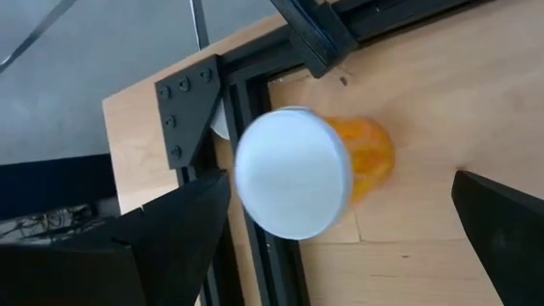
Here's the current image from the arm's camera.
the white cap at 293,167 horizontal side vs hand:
Left
